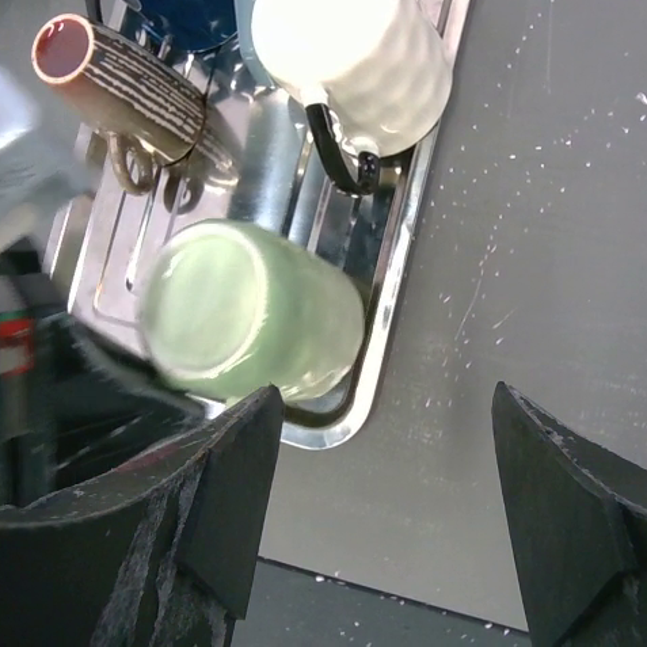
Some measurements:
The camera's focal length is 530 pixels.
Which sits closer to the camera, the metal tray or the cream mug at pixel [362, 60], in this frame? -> The cream mug.
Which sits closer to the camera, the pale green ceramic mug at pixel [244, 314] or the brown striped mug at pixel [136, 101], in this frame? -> The pale green ceramic mug.
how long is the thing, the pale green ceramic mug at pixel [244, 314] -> About 11.9 cm.
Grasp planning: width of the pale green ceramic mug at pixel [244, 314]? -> About 7.9 cm.
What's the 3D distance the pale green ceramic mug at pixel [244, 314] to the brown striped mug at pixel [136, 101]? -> About 18.0 cm.
